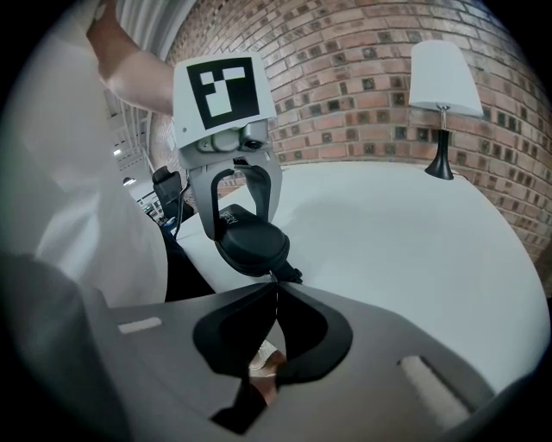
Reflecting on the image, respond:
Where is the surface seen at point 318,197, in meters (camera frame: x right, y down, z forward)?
(0.093, -0.050, 0.280)

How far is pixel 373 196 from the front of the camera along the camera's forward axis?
0.23m

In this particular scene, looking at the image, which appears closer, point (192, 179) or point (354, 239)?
point (192, 179)

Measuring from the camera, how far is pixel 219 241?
0.501ft

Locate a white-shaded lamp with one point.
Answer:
[444, 96]

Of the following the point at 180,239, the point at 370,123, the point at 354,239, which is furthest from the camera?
the point at 370,123

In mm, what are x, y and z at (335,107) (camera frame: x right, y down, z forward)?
(221, -421, 376)

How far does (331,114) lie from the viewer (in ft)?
1.31

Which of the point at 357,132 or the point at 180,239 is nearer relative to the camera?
the point at 180,239

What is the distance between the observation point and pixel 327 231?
18.6 cm

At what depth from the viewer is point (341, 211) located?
0.703 feet

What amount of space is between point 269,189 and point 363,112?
48.3cm

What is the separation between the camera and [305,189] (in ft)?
1.09

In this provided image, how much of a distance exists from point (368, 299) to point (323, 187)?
0.895ft

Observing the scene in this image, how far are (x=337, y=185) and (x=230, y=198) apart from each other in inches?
13.22

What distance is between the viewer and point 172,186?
1.38m

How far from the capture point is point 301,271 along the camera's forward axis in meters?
0.14

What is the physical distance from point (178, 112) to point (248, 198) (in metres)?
0.31
